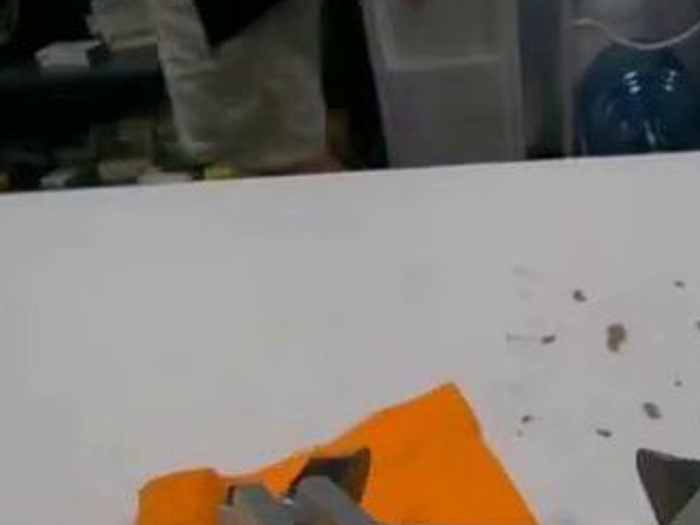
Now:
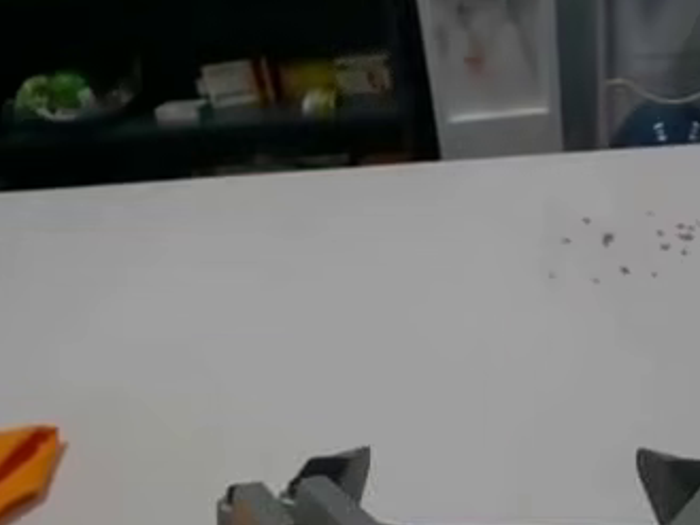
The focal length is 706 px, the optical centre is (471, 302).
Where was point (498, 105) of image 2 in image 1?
[446, 50]
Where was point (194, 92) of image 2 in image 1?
[84, 31]
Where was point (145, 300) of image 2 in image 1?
out of view
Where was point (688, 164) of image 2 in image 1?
out of view
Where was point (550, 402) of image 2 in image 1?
out of view
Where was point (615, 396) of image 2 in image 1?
out of view
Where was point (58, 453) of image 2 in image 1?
out of view
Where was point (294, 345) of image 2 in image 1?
out of view
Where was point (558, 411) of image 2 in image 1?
out of view
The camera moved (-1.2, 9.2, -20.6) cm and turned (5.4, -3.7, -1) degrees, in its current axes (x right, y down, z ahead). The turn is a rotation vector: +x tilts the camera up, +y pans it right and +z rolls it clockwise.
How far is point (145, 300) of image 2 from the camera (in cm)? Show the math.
In image 1: out of view, so can't triangulate
Depth by eye ~ 51.7 cm
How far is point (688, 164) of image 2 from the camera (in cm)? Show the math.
In image 1: out of view, so can't triangulate
Depth by eye ~ 58.4 cm
